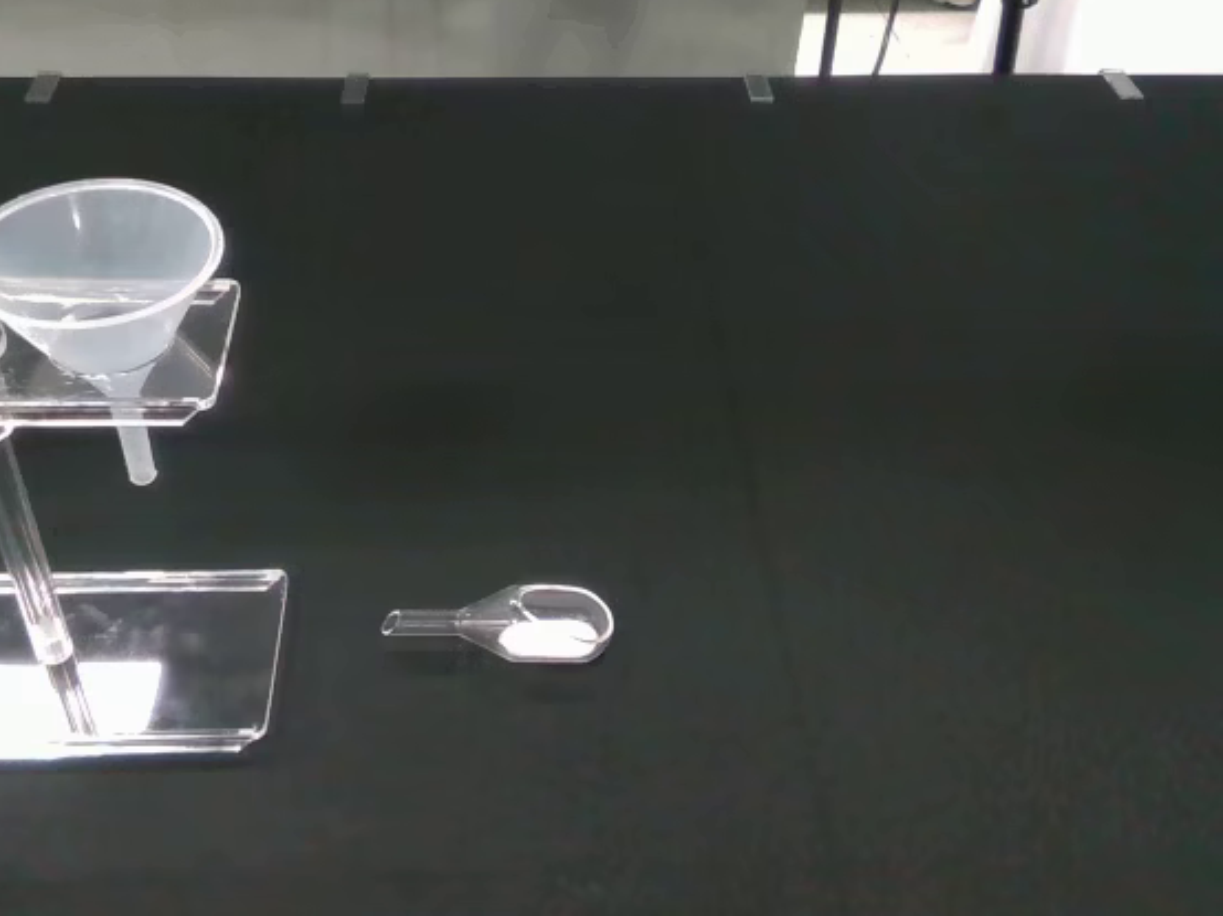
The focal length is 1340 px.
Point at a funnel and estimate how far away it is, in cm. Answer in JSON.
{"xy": [91, 274], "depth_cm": 49.2}
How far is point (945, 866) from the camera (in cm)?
54.3
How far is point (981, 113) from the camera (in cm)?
101.2
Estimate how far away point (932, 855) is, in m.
0.546
